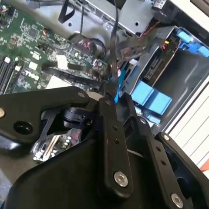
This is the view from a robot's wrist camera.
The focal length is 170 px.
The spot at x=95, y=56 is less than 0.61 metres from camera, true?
Yes.
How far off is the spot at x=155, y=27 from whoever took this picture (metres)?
Depth: 0.242 metres.
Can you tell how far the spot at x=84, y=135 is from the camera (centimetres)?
About 11.4 centimetres.
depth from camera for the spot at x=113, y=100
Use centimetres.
12.7 centimetres.
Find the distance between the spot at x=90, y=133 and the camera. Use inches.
Around 4.0 inches.
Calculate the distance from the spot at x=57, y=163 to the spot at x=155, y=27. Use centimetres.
That's roughly 23.8 centimetres.
